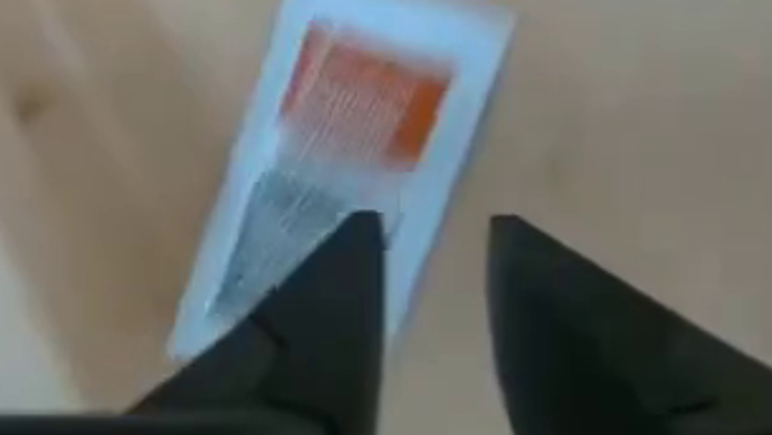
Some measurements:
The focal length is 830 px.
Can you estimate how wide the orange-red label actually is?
Approx. 0.021 metres.
